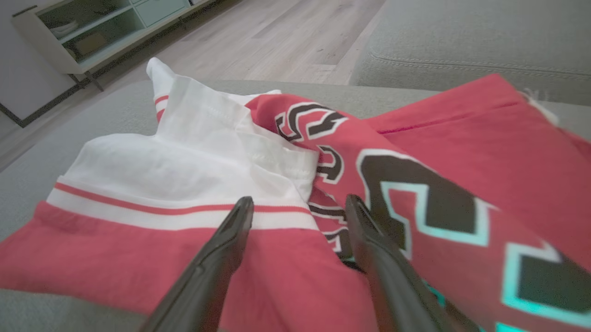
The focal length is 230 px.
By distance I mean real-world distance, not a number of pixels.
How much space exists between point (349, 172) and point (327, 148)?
1.8 cm

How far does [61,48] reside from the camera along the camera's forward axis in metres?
1.250

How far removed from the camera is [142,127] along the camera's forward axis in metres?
0.261

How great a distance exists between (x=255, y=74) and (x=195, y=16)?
1.740 metres

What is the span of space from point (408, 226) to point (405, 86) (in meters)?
0.321

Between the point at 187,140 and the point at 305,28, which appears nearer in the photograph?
the point at 187,140

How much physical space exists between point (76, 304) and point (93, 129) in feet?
0.849

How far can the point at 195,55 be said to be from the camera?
1.508 metres

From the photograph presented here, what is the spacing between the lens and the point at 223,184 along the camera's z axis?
0.126 meters

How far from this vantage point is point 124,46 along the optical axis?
1.482 m

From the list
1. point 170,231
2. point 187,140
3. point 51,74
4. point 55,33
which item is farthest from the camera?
point 51,74

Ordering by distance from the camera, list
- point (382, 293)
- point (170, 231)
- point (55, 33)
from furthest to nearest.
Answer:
point (55, 33)
point (170, 231)
point (382, 293)

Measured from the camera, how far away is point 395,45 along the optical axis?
342 millimetres

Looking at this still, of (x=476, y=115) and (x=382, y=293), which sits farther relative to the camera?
(x=476, y=115)

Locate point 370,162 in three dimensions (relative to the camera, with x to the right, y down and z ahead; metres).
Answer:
(0.031, -0.009, 0.093)

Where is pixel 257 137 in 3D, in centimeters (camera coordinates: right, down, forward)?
(-2.2, -2.8, 13.5)

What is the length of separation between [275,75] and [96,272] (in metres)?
1.134

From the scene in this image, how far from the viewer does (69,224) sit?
118 mm

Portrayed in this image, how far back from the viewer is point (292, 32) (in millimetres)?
1391

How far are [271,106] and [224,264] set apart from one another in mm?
97

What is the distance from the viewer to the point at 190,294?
6.3 cm

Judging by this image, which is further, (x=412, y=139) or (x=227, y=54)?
(x=227, y=54)

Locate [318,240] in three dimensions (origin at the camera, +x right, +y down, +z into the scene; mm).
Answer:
(11, 26, 103)
